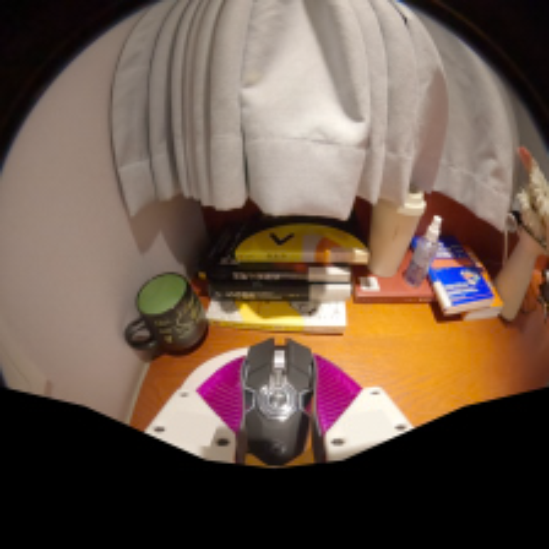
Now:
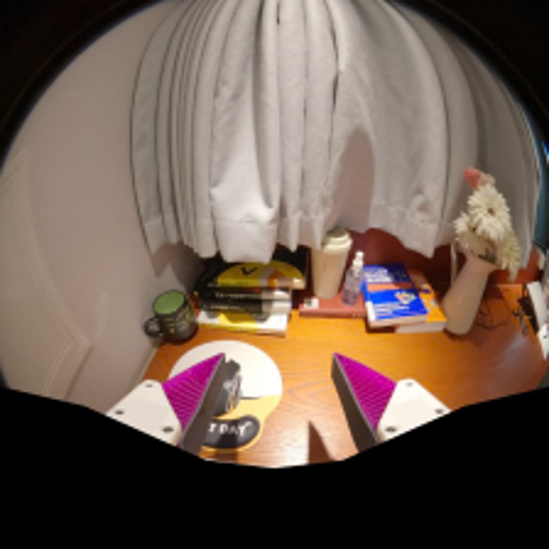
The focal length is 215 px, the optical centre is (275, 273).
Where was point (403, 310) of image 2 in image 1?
[473, 292]
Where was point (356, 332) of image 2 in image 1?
[426, 321]
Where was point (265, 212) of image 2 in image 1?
[350, 127]
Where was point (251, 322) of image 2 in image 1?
[292, 316]
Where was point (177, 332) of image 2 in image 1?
[177, 340]
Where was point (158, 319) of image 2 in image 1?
[145, 323]
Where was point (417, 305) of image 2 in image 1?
[483, 286]
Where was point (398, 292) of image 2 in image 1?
[462, 271]
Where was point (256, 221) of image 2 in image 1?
[332, 141]
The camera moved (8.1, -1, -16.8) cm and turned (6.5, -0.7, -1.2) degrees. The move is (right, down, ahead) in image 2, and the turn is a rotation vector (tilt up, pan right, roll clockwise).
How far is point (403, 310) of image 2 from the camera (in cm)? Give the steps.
Same point in image 1: (473, 292)
Lens distortion: too large to triangulate
Depth by eye: about 41.7 cm
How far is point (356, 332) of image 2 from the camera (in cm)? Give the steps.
Same point in image 1: (426, 321)
Lens distortion: too large to triangulate
Depth by eye: about 45.3 cm
